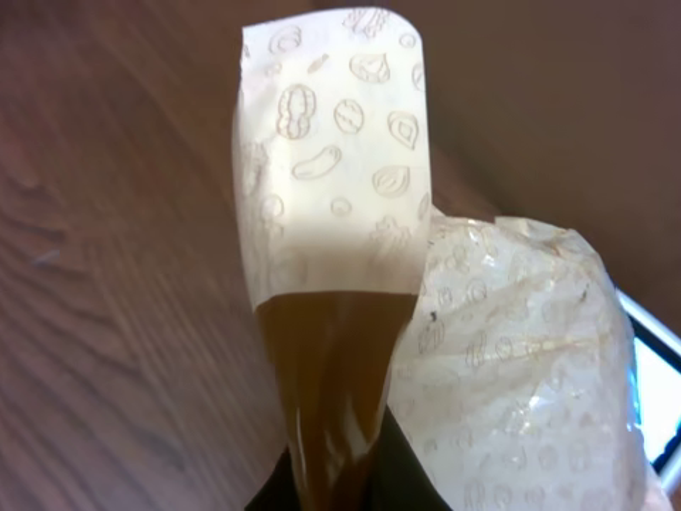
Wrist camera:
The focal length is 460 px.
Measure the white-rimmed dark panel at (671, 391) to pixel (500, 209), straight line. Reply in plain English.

Going straight from the white-rimmed dark panel at (671, 391) to pixel (500, 209) covers 17.3 cm.

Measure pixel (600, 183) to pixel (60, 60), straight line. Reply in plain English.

Going straight from pixel (600, 183) to pixel (60, 60) covers 37.2 cm.

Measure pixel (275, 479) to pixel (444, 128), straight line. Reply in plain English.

Going straight from pixel (275, 479) to pixel (444, 128) covers 33.4 cm.

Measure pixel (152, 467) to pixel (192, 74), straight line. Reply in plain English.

Going straight from pixel (152, 467) to pixel (192, 74) covers 26.8 cm.

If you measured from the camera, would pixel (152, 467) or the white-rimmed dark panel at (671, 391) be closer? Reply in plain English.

Between the white-rimmed dark panel at (671, 391) and pixel (152, 467), the nearer to the camera turns out to be the white-rimmed dark panel at (671, 391).

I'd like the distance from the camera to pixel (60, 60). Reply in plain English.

The range from the camera to pixel (60, 60) is 33.2 cm.

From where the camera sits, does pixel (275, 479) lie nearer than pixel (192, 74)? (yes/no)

yes

